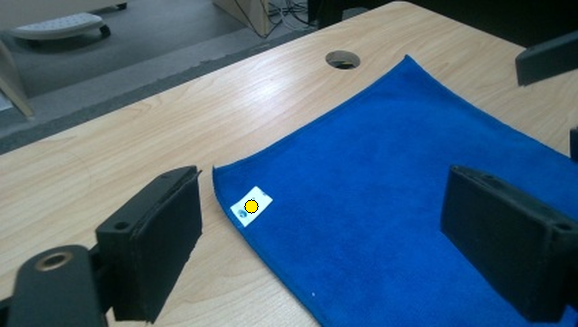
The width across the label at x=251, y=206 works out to 19 mm.
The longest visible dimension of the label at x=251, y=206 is 32 mm.
